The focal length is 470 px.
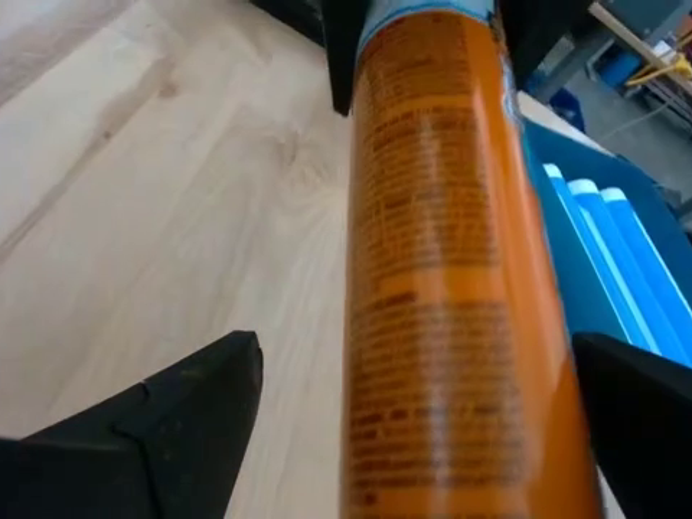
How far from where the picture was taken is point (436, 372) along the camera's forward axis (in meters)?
0.072

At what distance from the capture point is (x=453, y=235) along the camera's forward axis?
0.081m

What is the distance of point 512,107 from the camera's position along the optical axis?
0.336 ft

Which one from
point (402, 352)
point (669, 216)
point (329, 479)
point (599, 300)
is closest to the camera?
point (402, 352)

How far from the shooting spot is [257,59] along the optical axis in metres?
0.334

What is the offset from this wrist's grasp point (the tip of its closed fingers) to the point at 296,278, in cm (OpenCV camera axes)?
(-4.2, -0.9, 14.1)

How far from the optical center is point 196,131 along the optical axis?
271mm

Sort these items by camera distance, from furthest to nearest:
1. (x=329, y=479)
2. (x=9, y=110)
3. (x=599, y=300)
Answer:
(x=599, y=300) > (x=9, y=110) > (x=329, y=479)

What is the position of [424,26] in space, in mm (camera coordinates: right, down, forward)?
(18, -53, 106)

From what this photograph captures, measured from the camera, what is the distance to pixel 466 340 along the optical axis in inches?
2.87

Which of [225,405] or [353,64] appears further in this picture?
[353,64]

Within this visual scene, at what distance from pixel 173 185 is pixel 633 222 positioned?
0.355m

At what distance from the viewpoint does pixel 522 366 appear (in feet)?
0.236

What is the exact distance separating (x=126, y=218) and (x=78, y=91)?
8.0 centimetres

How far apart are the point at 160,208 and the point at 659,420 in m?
0.220

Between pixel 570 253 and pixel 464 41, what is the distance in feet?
0.782

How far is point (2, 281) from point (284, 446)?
128 mm

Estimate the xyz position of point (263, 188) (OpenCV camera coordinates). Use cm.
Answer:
(-4.7, -4.1, 27.2)

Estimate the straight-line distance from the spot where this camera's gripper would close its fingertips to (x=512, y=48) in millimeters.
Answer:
94

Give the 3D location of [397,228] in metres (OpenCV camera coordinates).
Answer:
(0.009, -0.006, 0.085)

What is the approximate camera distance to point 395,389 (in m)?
0.073

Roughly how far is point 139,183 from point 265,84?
13.1 centimetres

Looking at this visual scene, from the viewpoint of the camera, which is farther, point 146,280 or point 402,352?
point 146,280

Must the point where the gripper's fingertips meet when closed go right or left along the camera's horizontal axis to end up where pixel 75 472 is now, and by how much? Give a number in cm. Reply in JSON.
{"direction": "left", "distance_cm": 4.3}

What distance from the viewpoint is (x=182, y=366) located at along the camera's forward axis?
0.270 feet

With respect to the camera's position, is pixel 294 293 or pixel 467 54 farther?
pixel 294 293

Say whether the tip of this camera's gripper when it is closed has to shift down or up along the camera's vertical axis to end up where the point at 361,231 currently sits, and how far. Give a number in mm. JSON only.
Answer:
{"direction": "up", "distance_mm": 25}
